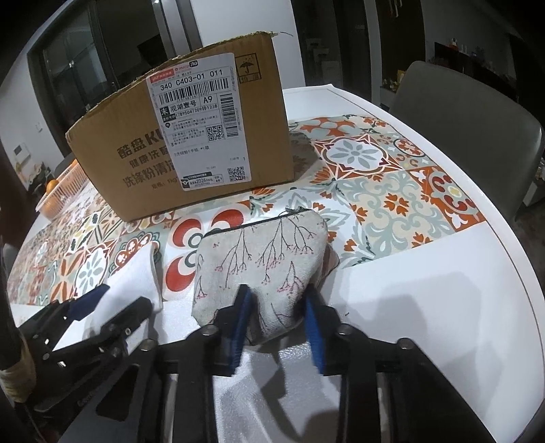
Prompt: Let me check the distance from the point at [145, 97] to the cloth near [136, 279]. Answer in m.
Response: 0.164 metres

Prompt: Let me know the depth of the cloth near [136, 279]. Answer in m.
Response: 0.165 metres

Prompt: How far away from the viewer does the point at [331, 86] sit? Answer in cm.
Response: 49.0 centimetres

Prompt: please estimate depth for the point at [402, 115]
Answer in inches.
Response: 13.6 inches

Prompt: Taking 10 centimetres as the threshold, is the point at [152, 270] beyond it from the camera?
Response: yes

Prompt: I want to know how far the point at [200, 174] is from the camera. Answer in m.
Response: 0.192 metres

